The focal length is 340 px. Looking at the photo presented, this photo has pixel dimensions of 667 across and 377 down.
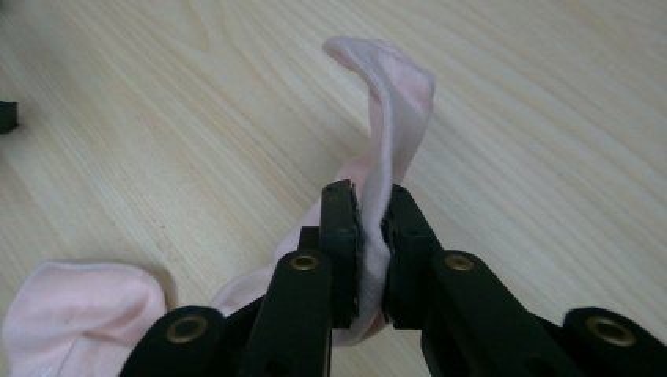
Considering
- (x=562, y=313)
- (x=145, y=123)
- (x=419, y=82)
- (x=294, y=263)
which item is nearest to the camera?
(x=294, y=263)

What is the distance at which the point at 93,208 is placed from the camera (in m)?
0.189

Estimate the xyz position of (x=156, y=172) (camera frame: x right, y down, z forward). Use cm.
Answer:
(-9.9, -0.9, 19.2)

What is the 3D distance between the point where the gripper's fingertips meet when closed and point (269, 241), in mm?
83

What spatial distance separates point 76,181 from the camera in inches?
7.61

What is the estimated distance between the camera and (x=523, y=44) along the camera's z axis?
20.2cm

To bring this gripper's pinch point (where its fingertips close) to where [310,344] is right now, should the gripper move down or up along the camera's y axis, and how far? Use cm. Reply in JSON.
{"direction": "down", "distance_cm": 1.8}

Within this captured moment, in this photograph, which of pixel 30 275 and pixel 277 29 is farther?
pixel 277 29

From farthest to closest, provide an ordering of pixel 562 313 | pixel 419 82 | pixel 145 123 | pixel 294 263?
pixel 145 123 > pixel 562 313 > pixel 419 82 > pixel 294 263

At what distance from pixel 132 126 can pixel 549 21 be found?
257 millimetres

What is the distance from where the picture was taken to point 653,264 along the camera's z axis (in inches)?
6.73

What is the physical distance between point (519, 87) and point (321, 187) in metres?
0.128

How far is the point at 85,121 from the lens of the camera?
0.663 feet

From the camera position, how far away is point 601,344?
0.054 meters

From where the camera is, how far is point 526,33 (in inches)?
8.01

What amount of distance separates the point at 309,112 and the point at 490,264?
0.417 feet

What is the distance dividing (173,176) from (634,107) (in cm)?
26.1

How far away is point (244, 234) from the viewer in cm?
18.1

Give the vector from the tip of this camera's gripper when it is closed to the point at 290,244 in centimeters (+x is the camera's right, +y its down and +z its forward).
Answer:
(-3.1, 2.2, 6.2)

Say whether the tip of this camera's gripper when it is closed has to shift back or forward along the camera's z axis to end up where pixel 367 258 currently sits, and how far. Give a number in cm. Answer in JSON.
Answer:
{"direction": "back", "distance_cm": 2.9}

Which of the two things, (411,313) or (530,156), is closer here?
(411,313)

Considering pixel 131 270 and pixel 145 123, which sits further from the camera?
pixel 145 123

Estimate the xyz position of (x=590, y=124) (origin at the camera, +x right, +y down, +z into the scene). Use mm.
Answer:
(144, -35, 189)

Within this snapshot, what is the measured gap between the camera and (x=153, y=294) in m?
0.173

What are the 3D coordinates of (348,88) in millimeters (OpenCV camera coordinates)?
(9, -58, 199)

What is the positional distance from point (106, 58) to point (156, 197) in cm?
9.9

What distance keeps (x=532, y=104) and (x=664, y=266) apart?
104 millimetres
